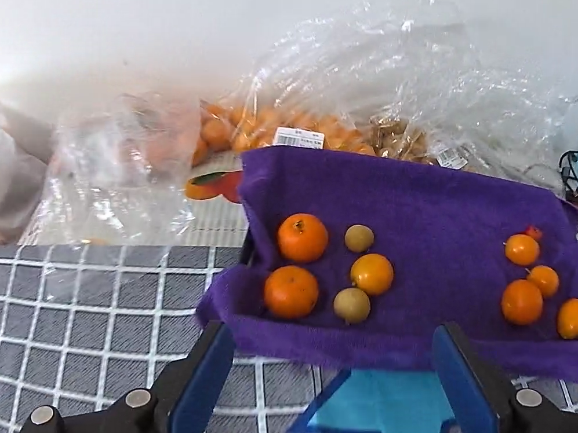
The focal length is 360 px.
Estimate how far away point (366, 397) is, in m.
0.23
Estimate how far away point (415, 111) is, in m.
0.42
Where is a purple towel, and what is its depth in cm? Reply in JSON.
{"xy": [443, 226], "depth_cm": 35.0}
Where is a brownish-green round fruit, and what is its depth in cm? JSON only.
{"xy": [350, 304], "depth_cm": 25.4}
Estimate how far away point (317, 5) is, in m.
0.37
